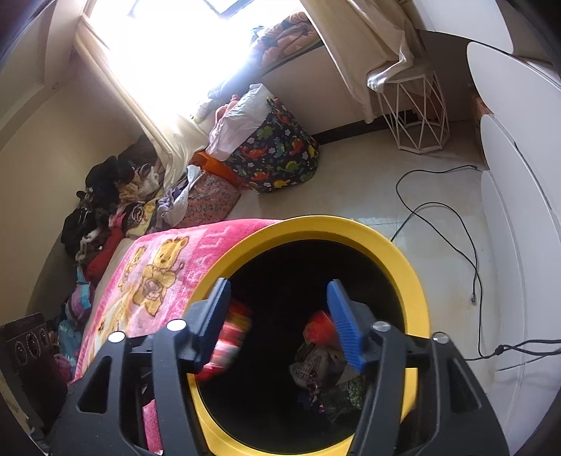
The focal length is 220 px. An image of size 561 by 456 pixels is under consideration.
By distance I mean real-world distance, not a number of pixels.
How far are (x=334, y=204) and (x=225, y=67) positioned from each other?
1253 mm

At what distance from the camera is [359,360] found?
0.210 feet

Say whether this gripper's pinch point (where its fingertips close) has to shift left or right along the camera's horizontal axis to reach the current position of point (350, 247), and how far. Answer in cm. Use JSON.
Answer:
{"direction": "right", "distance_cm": 7.1}

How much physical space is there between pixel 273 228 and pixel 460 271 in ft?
2.060

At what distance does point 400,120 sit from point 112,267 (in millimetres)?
2058

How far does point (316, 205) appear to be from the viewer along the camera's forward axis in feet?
3.641

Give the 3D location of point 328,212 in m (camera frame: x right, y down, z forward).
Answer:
(0.237, -0.088, 1.030)

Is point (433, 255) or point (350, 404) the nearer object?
point (350, 404)

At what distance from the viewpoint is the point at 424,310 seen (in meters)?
0.118

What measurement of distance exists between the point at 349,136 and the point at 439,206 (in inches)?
33.55

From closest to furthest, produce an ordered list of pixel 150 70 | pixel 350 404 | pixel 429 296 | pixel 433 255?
pixel 350 404 → pixel 429 296 → pixel 433 255 → pixel 150 70

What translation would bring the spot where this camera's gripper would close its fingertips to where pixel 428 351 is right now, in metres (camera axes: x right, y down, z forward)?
(0.058, 0.011, -0.070)

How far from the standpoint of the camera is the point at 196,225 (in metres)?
1.474

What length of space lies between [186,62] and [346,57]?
1785 mm

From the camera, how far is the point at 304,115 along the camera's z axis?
1284 mm

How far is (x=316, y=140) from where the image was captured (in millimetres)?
1401

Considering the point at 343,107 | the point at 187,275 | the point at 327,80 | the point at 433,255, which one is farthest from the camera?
the point at 343,107

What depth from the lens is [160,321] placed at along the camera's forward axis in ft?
1.125

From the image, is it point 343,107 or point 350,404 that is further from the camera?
point 343,107

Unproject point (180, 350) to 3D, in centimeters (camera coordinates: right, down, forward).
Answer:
(-3.7, 4.5, 6.5)

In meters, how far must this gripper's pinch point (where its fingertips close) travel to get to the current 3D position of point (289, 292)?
0.181

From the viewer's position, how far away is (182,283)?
14.83 inches

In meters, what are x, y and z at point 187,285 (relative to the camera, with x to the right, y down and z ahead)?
(-0.169, 0.100, 0.362)

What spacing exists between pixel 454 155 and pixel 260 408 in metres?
1.163

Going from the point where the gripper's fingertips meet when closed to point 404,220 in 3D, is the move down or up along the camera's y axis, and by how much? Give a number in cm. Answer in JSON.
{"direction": "up", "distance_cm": 7.4}

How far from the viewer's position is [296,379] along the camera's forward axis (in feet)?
0.985

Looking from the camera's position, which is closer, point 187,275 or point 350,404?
point 350,404
